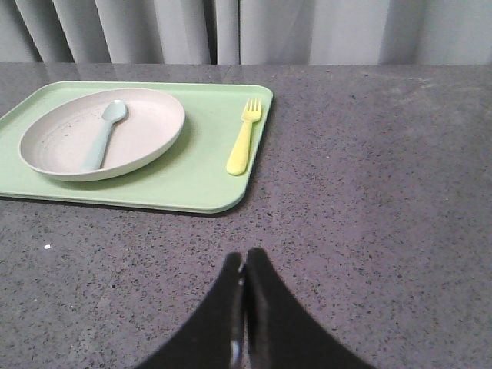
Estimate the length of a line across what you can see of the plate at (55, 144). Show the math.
Actual size ≈ 18.9 cm
Opposite edges: (20, 154), (183, 116)
Size in the image = √((183 − 20)² + (154 − 116)²) = 167 px
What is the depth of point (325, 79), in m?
0.59
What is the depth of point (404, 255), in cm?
31.8
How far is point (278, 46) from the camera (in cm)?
64.6
